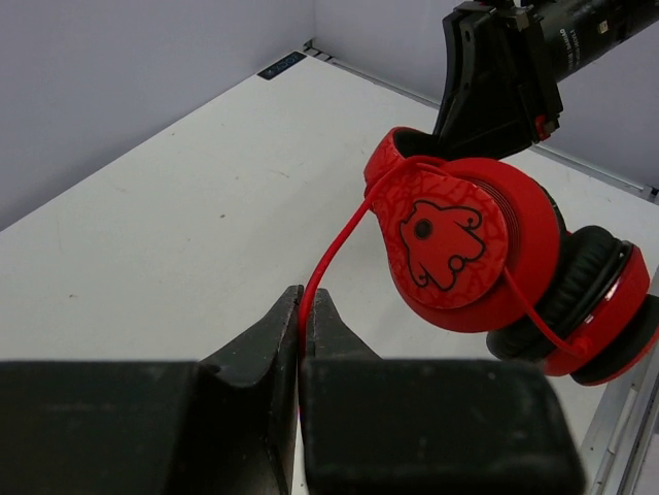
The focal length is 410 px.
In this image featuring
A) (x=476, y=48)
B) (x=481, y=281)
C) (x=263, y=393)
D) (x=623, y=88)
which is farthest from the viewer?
(x=623, y=88)

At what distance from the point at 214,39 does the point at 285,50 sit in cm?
17.9

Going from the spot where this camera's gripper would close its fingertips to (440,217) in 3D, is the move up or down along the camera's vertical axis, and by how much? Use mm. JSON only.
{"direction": "up", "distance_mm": 32}

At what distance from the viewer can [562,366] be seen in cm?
19.4

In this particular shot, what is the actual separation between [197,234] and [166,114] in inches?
10.07

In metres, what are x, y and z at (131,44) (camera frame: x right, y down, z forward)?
(-0.265, -0.288, 0.558)

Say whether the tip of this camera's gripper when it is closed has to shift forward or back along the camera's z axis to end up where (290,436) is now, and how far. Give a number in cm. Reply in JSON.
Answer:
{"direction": "back", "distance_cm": 9.3}

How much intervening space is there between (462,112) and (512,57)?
4.6 centimetres

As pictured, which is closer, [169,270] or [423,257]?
[423,257]

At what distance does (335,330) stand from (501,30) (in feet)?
0.801

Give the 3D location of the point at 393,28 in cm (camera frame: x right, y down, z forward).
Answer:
(12.8, -39.6, 71.3)

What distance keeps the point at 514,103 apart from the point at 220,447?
30.0cm

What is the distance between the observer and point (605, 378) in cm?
19.4

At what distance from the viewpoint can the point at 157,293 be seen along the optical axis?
483mm

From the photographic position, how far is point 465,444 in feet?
0.100

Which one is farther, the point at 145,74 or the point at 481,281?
the point at 145,74

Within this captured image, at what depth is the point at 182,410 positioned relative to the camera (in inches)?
1.31

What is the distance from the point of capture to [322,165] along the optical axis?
1.987 feet

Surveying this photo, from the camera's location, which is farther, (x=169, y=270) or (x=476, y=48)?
(x=169, y=270)

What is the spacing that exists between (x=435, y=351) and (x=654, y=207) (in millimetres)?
387

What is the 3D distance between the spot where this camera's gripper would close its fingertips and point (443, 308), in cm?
7.8

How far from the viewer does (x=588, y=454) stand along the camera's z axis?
1.232ft

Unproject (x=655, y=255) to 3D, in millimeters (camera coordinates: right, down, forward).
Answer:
(418, 5, 501)

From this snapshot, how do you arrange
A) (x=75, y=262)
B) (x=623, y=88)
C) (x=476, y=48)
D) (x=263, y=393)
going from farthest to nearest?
(x=623, y=88)
(x=75, y=262)
(x=476, y=48)
(x=263, y=393)

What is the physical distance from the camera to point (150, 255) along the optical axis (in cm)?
51.5

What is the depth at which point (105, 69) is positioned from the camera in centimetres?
54.9

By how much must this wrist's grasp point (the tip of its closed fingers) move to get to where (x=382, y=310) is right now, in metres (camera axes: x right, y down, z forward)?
(0.075, 0.051, 0.316)
